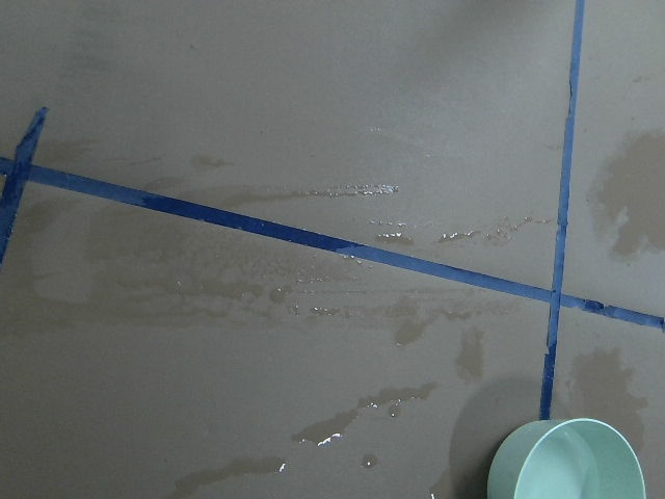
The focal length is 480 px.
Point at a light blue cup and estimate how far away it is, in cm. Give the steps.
Location: (559, 457)
Edges: (494, 458), (636, 458)
Size in the image = 636 - 494 = 142 px
True size ~ 10.6 cm
Distance = focal length * true size / size in the image = 480 * 10.6 / 142 = 35.8 cm
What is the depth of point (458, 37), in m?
0.393
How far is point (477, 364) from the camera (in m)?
0.367
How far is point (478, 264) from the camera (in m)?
0.376
